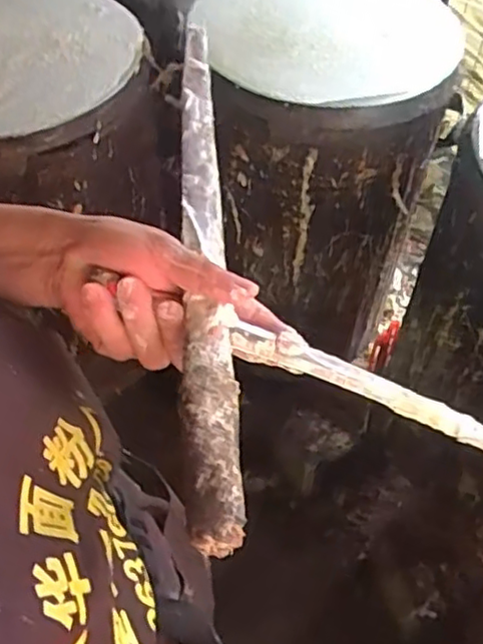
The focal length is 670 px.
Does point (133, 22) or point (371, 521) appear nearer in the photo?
point (133, 22)

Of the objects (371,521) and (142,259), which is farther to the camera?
(371,521)

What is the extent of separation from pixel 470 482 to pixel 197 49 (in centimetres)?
80.9

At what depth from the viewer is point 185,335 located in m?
0.354

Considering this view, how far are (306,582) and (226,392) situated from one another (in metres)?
1.109

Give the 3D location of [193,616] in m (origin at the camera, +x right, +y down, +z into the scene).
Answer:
(-0.030, 0.188, 0.418)

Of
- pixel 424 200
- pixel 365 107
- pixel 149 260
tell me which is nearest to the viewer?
pixel 149 260

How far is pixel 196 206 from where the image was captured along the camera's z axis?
417 millimetres

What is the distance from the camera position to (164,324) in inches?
14.17

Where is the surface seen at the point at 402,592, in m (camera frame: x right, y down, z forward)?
(0.289, 0.486, 1.184)

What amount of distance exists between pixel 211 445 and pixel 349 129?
24.56 inches

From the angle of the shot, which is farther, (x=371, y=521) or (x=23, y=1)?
(x=371, y=521)

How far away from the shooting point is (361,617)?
1.274 m

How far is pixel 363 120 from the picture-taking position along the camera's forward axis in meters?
0.834

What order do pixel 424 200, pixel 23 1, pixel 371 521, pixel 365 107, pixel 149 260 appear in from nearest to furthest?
pixel 149 260
pixel 365 107
pixel 23 1
pixel 371 521
pixel 424 200

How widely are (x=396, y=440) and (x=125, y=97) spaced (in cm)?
71.3

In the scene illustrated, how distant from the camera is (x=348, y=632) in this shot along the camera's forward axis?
4.143 ft

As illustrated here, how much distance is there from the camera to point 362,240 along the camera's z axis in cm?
101.1

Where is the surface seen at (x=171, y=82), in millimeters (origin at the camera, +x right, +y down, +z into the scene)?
(-107, -365, 1036)

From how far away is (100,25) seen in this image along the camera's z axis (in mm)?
945

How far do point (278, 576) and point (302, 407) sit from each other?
34.8 centimetres

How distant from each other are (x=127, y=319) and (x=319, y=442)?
1.030 meters

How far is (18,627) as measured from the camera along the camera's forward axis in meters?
0.251
